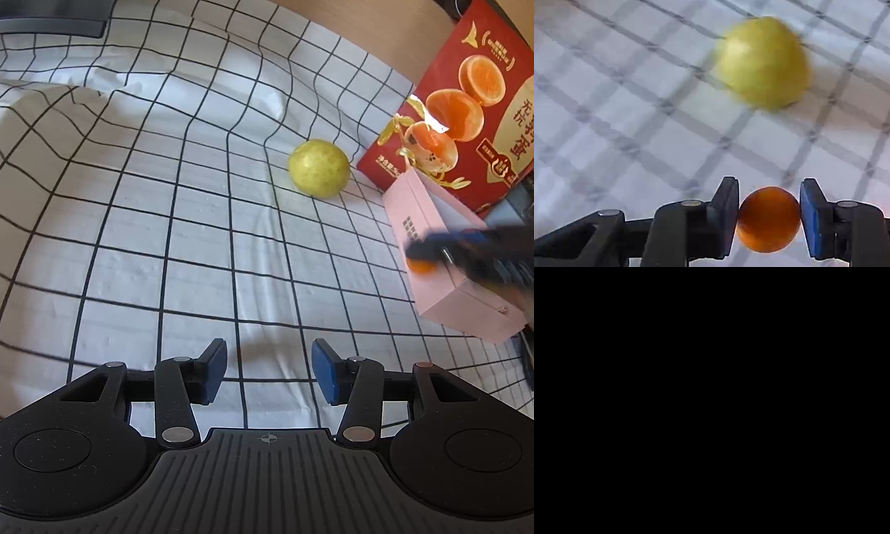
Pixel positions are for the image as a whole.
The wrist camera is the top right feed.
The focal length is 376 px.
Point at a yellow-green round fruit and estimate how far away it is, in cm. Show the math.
Pixel: (762, 69)
Edges: (727, 30), (801, 97)
Span in pixels = sqrt((801 - 727)**2 + (97 - 30)**2) = 100 px
True span ~ 6.7 cm
Distance from the camera = focal length * true span / span in pixels = 376 * 6.7 / 100 = 25.2 cm
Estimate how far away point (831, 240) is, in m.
0.095
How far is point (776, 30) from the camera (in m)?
0.240
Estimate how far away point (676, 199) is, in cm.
22.5
